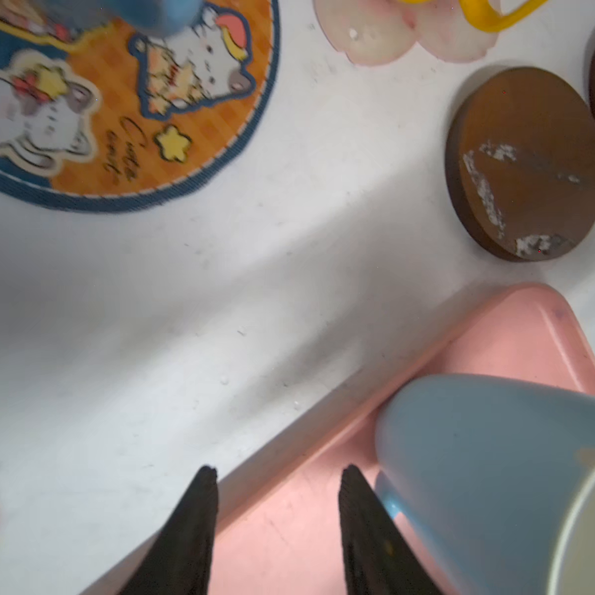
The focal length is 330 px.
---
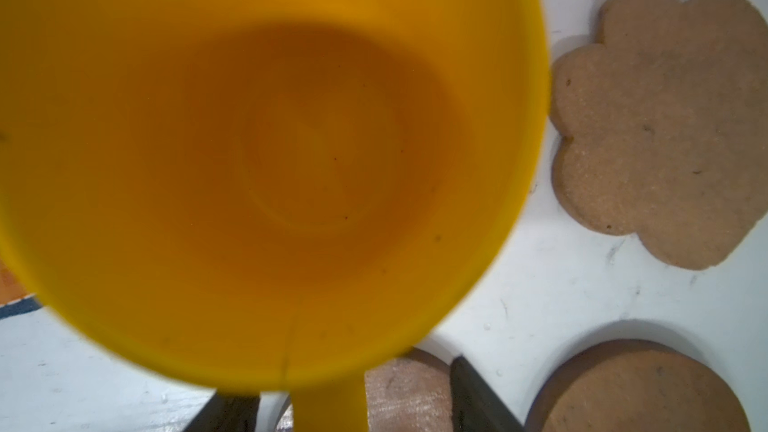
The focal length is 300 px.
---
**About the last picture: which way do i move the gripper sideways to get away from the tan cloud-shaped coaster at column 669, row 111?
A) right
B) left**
B

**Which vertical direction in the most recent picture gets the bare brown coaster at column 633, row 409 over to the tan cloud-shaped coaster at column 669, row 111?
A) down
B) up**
B

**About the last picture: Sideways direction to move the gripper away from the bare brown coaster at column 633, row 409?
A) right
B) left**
B

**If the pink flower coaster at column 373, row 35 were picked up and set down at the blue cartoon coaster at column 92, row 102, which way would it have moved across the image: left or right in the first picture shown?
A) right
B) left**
B

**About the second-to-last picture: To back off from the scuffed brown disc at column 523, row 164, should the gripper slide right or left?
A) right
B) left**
B

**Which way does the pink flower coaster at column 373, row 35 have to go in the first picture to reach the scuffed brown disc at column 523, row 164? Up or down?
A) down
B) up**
A

